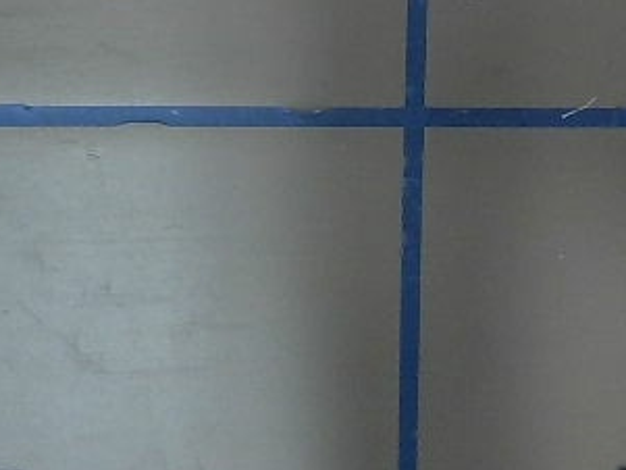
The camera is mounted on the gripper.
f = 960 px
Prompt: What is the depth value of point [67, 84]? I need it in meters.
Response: The camera is 0.460 meters from point [67, 84].

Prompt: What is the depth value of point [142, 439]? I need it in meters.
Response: The camera is 0.498 meters from point [142, 439].

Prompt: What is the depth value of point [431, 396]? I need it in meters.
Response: The camera is 0.505 meters from point [431, 396].

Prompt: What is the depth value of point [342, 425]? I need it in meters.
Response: The camera is 0.505 meters from point [342, 425].

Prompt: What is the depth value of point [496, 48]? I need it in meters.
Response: The camera is 0.473 meters from point [496, 48].

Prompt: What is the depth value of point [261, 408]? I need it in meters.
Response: The camera is 0.500 meters from point [261, 408].

